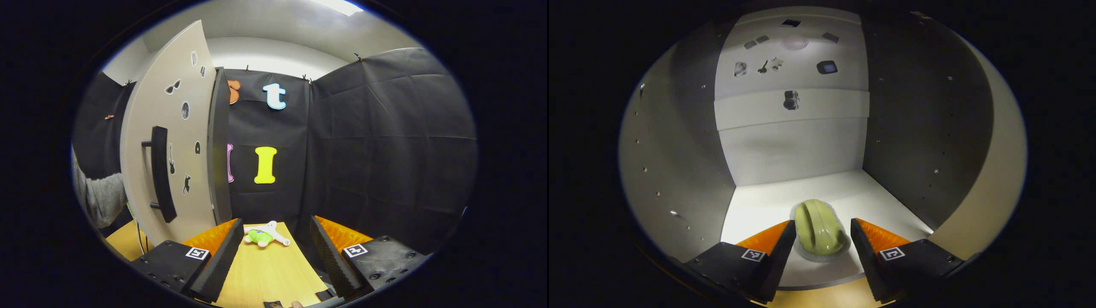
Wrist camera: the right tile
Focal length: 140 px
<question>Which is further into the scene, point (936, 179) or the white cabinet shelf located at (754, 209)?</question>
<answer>Looks like the white cabinet shelf located at (754, 209).</answer>
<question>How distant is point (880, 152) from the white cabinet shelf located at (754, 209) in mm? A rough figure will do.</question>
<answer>Somewhere around 316 mm.</answer>
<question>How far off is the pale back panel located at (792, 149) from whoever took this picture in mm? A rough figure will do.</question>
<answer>Approximately 312 mm.</answer>
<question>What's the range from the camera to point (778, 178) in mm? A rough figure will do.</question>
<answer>I'd estimate 334 mm.</answer>
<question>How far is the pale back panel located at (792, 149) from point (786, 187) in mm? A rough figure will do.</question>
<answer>Around 105 mm, point to point.</answer>
